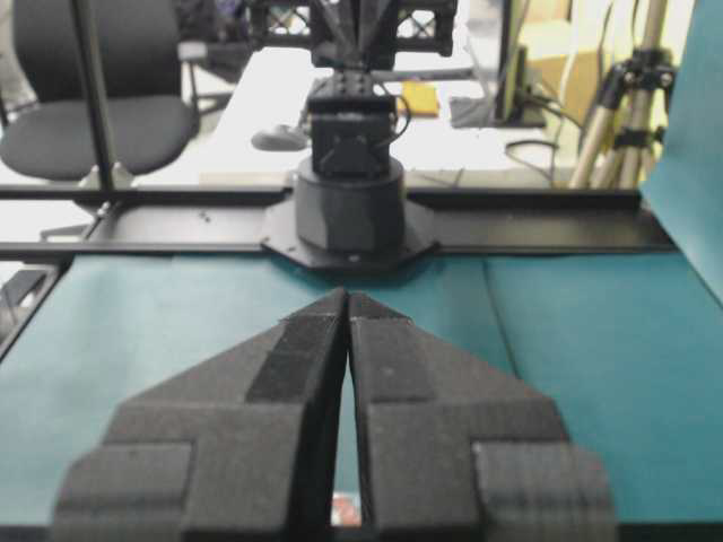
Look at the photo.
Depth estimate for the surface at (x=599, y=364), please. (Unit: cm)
The surface at (x=599, y=364) sits about 54.9 cm away.

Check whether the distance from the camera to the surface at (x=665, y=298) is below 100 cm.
Yes.

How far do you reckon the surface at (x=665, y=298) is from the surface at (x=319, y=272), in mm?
Somewhere around 302 mm.

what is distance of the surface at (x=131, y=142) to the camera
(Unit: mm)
Its depth is about 1740 mm.

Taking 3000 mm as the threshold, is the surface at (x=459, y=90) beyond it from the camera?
No.

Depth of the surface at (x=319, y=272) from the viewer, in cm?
Maybe 65.2 cm.

